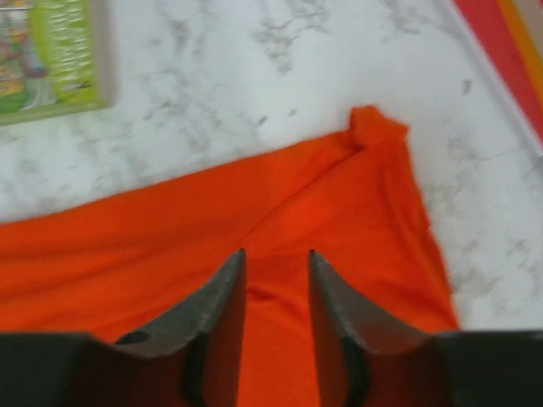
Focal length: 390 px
Give me the range from the camera to the surface at column 216, row 226. (in centimeters) Leave out the unit.
30.6
Report the depth value at the surface at column 203, row 263. (in centimeters) Leave out the unit.
30.3
What distance separates the surface at column 86, row 76 from the camera? (in centimeters) Leave out the unit.
30.5
Quick one: depth of the surface at column 391, row 85? (in centimeters) Leave out the unit.
31.6
How long would a straight line from the surface at column 360, row 227 to the surface at column 86, row 76 be? (in centimeters) Leave out the unit.
23.9
How far is the surface at column 203, row 263 to the surface at column 436, row 7? (in centimeters) Leave out the unit.
28.2
